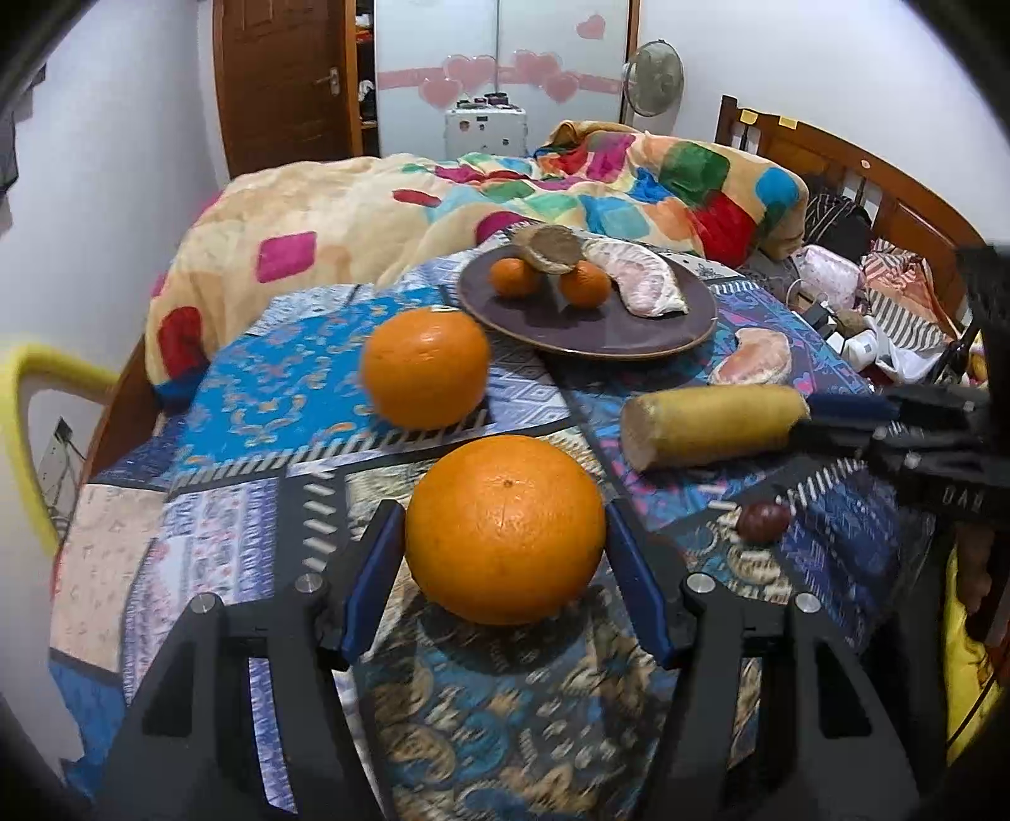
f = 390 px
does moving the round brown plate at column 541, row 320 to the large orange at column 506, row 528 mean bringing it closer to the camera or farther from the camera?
closer

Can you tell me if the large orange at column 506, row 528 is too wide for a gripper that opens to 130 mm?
no

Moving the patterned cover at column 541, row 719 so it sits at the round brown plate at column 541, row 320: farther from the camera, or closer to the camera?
farther

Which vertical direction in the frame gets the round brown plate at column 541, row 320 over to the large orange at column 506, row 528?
down

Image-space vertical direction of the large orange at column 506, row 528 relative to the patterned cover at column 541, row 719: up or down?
up

